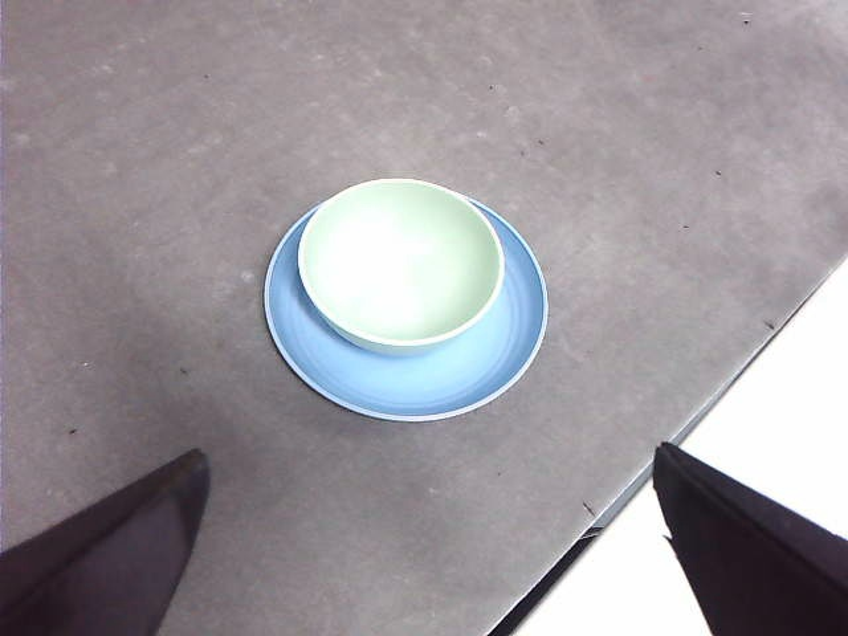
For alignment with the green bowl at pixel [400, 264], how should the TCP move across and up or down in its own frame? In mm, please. left: 26 millimeters and down: 50 millimeters
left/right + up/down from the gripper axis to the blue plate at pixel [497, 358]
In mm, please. right: 43 millimeters and down: 102 millimeters
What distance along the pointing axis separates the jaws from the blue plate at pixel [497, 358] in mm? 279 millimeters
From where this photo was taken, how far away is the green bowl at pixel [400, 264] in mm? 454 millimeters
